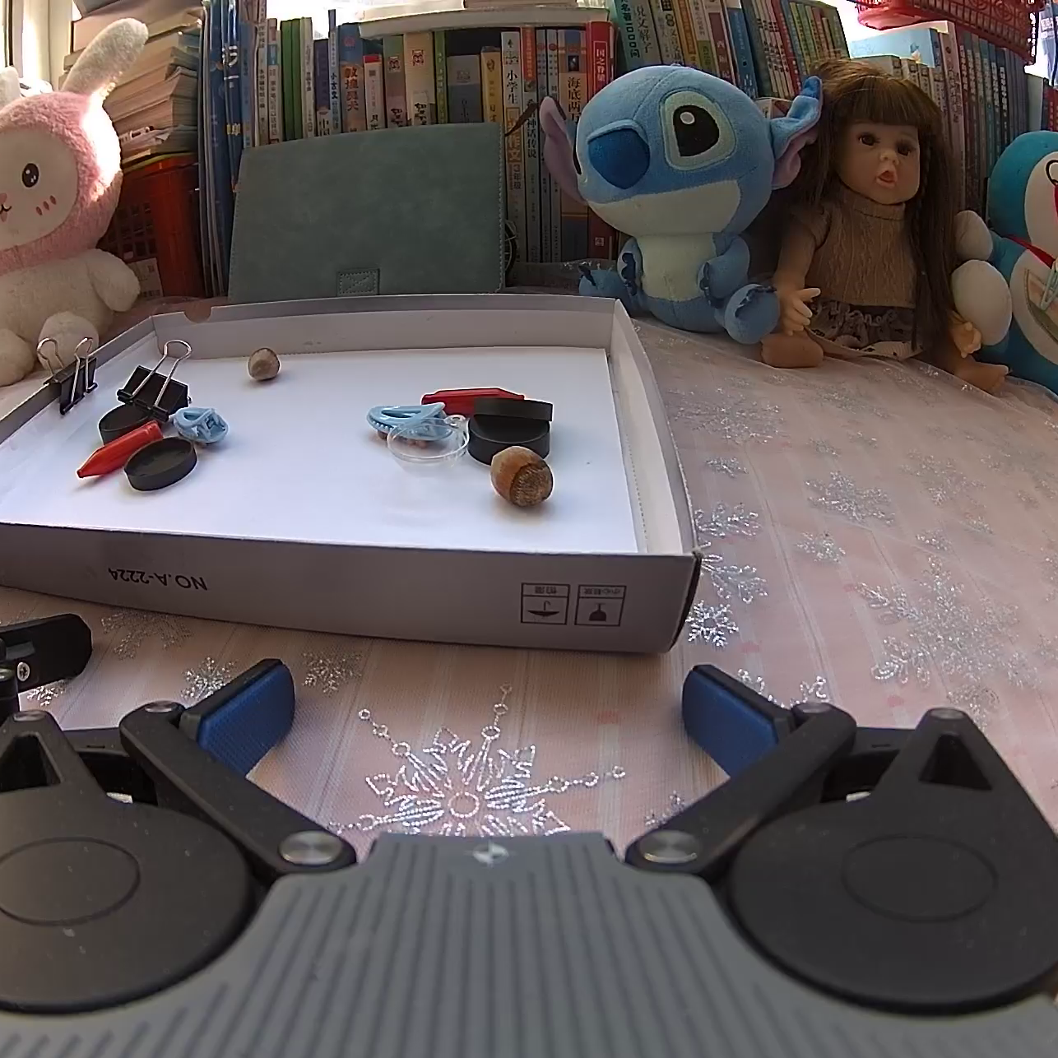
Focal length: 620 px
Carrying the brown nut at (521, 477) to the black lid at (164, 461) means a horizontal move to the left in the frame.
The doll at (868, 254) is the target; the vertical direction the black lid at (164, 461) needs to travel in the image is up.
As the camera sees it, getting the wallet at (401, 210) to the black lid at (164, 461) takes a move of 7.7cm left, 20.3cm down and 16.6cm back.
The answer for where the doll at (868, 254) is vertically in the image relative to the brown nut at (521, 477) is up.
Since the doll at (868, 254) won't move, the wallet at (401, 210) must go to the right in the image to meet it.
